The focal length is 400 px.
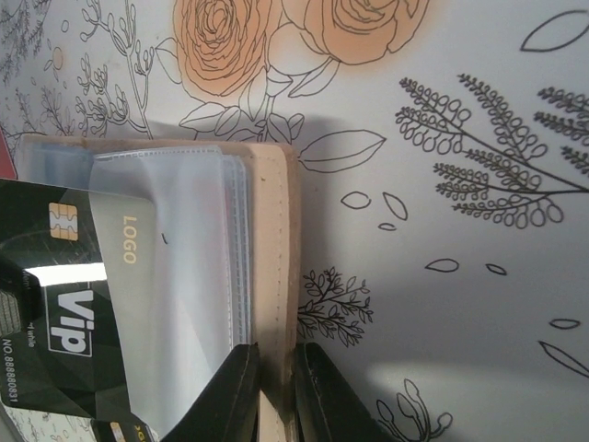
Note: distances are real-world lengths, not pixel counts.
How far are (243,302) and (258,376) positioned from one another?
0.017 metres

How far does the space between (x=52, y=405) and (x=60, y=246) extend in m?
0.061

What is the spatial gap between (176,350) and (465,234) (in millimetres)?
80

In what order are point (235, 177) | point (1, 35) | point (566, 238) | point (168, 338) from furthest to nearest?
point (1, 35) → point (168, 338) → point (235, 177) → point (566, 238)

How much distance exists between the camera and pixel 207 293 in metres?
0.097

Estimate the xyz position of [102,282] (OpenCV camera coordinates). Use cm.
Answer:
(-6.0, 1.9, 11.9)

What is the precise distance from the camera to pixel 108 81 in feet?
0.445

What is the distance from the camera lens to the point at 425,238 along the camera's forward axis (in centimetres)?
7.6

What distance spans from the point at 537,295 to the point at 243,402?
0.171 ft

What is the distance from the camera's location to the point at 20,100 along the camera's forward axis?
185 millimetres

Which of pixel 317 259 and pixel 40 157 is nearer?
pixel 317 259

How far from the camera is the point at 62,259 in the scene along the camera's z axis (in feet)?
0.390

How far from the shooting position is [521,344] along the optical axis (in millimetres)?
68

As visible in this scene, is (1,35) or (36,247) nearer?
(36,247)

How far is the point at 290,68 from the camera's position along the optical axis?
0.089m

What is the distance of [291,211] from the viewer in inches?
3.44

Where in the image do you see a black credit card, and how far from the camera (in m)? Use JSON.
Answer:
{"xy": [58, 295], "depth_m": 0.122}

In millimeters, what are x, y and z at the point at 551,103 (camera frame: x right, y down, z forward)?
(39, -18, 62)
